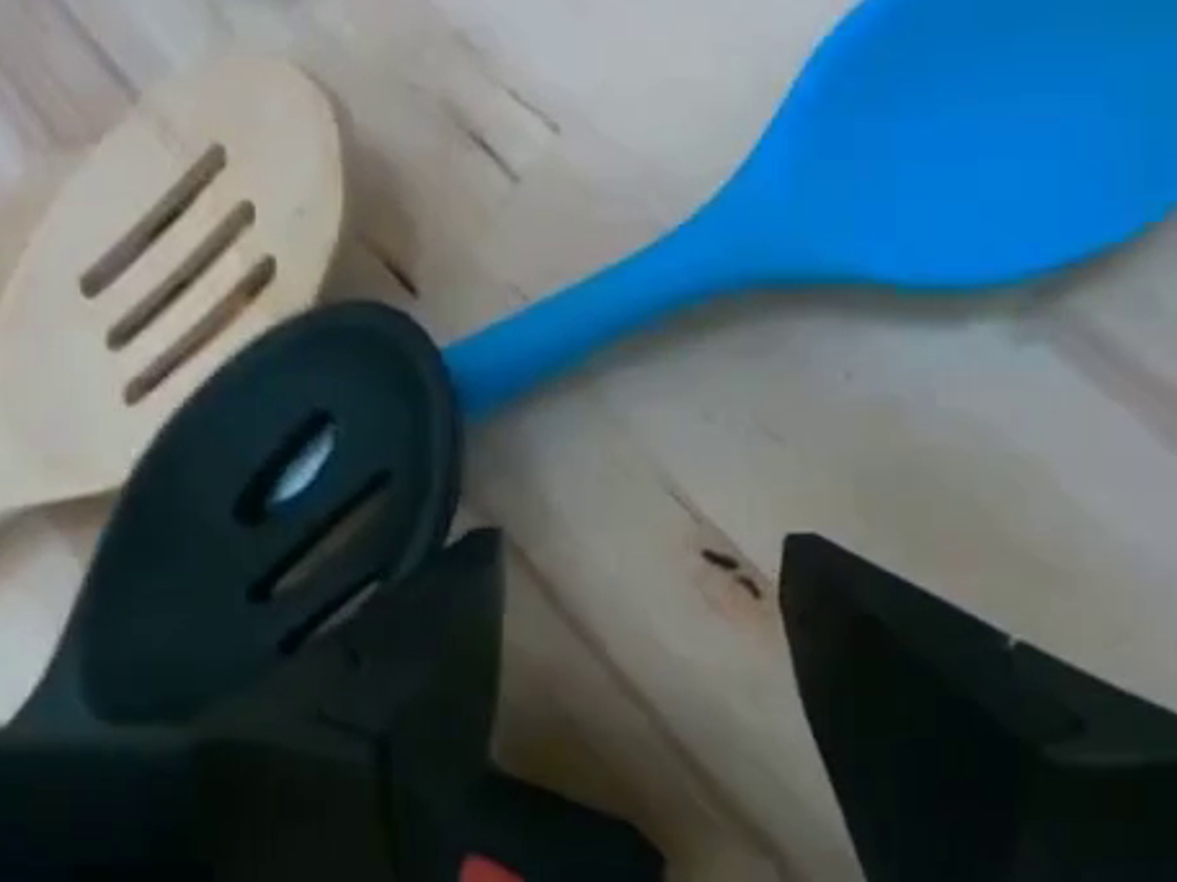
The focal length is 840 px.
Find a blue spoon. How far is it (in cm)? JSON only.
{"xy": [1038, 91], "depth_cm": 10.0}
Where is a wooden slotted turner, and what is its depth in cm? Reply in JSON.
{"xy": [184, 238], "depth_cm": 14.7}
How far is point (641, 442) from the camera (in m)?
0.131
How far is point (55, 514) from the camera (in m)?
0.177
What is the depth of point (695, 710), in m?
0.125
